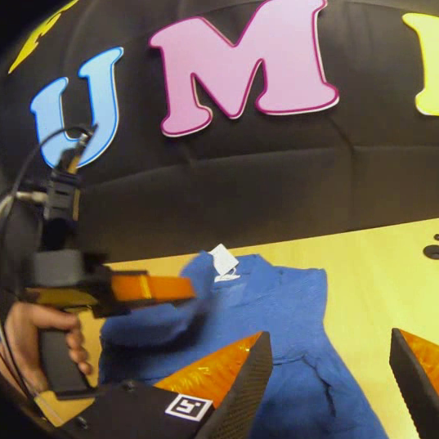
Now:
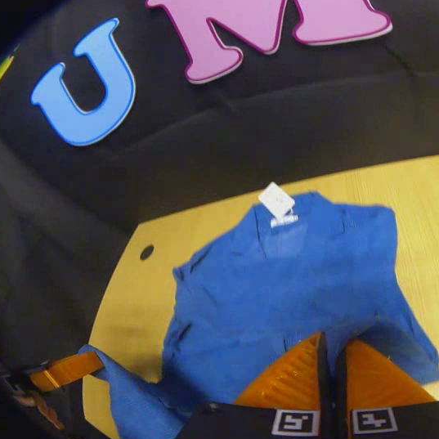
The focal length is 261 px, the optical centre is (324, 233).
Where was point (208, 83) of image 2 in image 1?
[178, 139]
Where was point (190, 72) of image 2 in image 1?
[166, 124]
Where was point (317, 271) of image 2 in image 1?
[250, 322]
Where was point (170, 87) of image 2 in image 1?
[145, 136]
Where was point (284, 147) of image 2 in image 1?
[234, 210]
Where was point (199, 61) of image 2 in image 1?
[175, 115]
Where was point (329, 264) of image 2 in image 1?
[261, 316]
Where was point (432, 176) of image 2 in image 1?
[366, 243]
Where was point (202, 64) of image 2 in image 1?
[177, 119]
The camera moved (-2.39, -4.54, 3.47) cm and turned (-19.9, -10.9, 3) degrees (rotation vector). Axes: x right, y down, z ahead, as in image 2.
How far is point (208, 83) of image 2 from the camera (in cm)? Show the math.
Match in image 1: (178, 139)
Lens distortion: too large to triangulate
Estimated depth ≈ 35.9 cm
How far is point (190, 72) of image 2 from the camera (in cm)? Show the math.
Match in image 1: (166, 124)
Lens distortion: too large to triangulate
Estimated depth ≈ 33.1 cm
